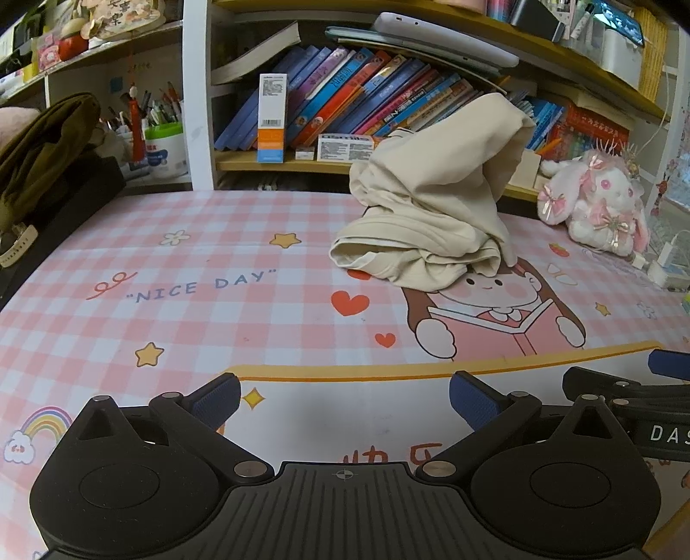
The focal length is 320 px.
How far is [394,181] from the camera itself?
32.7 centimetres

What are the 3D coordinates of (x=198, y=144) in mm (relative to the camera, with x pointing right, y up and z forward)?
(-229, 239, 421)

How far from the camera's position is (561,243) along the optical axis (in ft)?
1.451

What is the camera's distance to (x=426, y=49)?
37.1 centimetres

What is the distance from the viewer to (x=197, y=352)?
0.734 feet

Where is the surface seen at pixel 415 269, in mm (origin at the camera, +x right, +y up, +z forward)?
(66, 30, 308)

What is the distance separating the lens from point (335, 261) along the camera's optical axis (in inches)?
12.16

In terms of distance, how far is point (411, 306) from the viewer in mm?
285

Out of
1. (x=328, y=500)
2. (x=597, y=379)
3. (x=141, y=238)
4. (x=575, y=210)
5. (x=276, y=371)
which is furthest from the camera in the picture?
(x=575, y=210)

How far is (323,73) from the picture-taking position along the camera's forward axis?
0.433 m

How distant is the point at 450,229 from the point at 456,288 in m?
0.061

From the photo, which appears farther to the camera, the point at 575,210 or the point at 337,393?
the point at 575,210

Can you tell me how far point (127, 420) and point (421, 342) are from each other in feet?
0.717

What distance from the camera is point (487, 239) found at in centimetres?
32.0

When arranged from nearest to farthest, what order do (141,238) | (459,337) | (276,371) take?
(276,371) → (459,337) → (141,238)

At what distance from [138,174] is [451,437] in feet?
2.156

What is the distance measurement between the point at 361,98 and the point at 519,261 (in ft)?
1.178

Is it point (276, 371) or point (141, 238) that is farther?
point (141, 238)

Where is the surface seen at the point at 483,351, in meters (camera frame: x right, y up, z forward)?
(0.113, -0.043, 0.249)

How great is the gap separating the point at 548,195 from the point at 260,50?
528 millimetres

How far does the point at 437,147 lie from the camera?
0.894 feet

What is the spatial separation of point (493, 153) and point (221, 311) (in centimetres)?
28.2

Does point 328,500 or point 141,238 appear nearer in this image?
point 328,500
